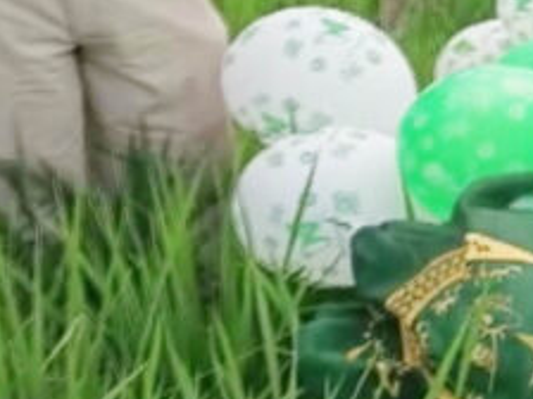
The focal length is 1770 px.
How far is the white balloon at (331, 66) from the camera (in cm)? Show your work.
Endpoints: (222, 75), (414, 76)
True size ~ 21.7 cm
Size in the image = sqrt((414 - 222)**2 + (76 - 75)**2) = 192 px
Distance = focal length * true size / size in the image = 1770 * 21.7 / 192 = 200.0 cm
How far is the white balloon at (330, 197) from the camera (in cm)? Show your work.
Endpoints: (230, 206), (407, 206)
True size ~ 17.4 cm
Size in the image = 407 - 230 = 177 px
Distance = focal length * true size / size in the image = 1770 * 17.4 / 177 = 174.0 cm
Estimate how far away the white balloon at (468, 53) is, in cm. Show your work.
Endpoints: (434, 64), (513, 38)
True size ~ 11.4 cm
Size in the image = sqrt((513 - 434)**2 + (64 - 38)**2) = 83 px
Distance = focal length * true size / size in the image = 1770 * 11.4 / 83 = 243.1 cm
